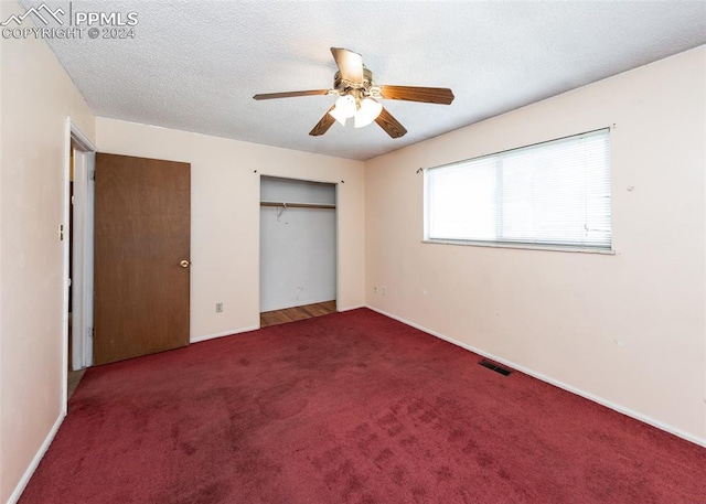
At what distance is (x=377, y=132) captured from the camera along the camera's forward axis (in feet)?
10.5

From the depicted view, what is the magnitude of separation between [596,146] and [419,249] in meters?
1.98

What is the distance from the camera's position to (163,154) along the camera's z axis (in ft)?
10.2

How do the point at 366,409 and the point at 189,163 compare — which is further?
the point at 189,163

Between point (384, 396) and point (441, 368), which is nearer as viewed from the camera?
point (384, 396)

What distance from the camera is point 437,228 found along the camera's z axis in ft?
11.6

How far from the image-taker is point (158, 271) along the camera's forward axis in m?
2.99

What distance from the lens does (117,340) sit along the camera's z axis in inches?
110

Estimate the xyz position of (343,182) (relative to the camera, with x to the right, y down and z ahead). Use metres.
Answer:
(-0.15, -1.10, 4.43)

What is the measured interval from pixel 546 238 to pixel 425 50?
1.86 metres

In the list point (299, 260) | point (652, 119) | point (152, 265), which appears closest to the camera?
point (652, 119)

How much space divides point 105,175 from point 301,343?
2.61 meters

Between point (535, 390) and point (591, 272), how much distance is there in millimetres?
1045

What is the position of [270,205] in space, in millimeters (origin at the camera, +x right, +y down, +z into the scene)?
(-1264, -712, 4305)

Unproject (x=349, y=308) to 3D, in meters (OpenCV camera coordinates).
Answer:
(-0.06, 0.92, 4.59)

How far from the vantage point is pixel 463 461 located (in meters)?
1.59

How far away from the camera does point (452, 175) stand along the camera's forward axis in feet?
10.9

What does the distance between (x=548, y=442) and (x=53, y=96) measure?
3.82 metres

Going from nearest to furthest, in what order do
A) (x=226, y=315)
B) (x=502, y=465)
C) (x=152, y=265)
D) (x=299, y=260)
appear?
(x=502, y=465) → (x=152, y=265) → (x=226, y=315) → (x=299, y=260)

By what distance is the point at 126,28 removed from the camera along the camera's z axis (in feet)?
5.20

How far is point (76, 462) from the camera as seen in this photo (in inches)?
61.7

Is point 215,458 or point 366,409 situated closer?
point 215,458

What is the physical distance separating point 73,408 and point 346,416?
199 centimetres
